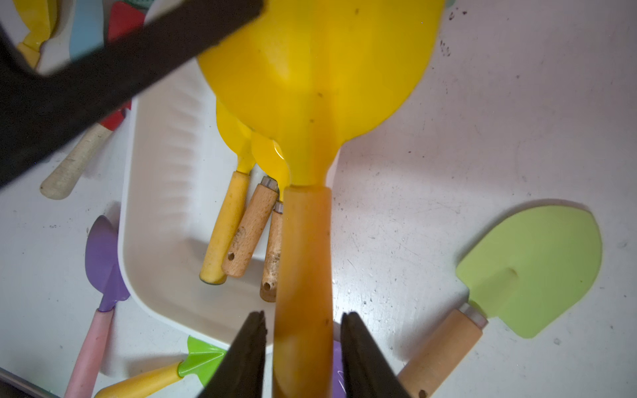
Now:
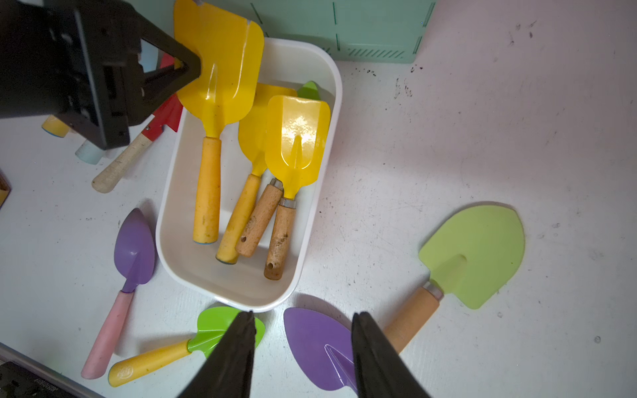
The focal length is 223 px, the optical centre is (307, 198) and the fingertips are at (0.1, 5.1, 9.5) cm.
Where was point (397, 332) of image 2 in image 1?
[430, 371]
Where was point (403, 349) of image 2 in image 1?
[436, 389]
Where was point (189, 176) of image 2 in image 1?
[155, 177]
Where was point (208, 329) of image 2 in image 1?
[200, 352]
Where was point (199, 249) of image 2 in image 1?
[181, 265]
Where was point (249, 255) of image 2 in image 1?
[240, 275]
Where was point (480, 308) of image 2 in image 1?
[535, 337]
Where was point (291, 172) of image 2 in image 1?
[287, 168]
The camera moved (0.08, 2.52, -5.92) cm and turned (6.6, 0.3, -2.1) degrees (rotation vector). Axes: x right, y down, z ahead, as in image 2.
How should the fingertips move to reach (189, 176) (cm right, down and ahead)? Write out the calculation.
Match in image 1: (155, 177)
Lens distortion: small
Without the rotation = (155, 177) rotated by (-6.6, -0.3, 2.1) degrees = (155, 197)
Disparity in x = 155 - 189 = -34 px
Pixels from centre = 155 - 307 = -152 px
Depth = (focal length · move right - pixels from centre · move ahead) / disparity = (223 · 0.08 - (-152) · (-5.92)) / (-34) = (17.84 - 899.84) / (-34) = -882 / (-34) = 25.9 cm
Right of the camera ≈ -13.7 cm
Down from the camera ≈ -2.4 cm
From the fingertips = (right, down, depth) - fingertips = (-13.7, -2.4, 25.9) - (0.1, 5.1, 9.5) = (-13.8, -7.5, 16.4) cm
Would closing now pinch that exact spot? no
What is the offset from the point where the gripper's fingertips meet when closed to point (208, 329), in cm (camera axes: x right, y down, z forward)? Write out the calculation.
Match in image 1: (200, 352)
Lens distortion: small
Without the rotation = (200, 352) rotated by (-6.6, -0.3, 2.1) degrees = (182, 389)
Disparity in y = 389 - 329 = 60 px
Pixels from centre = 389 - 198 = 191 px
Depth = (focal length · move down - pixels from centre · move ahead) / disparity = (223 · 2.52 - 191 · (-5.92)) / 60 = (561.96 - (-1130.72)) / 60 = 1692.68 / 60 = 28.2 cm
Right of the camera ≈ -12.5 cm
Down from the camera ≈ 15.5 cm
From the fingertips = (right, down, depth) - fingertips = (-12.5, 15.5, 28.2) - (0.1, 5.1, 9.5) = (-12.6, 10.4, 18.7) cm
Would closing now pinch that exact spot? no
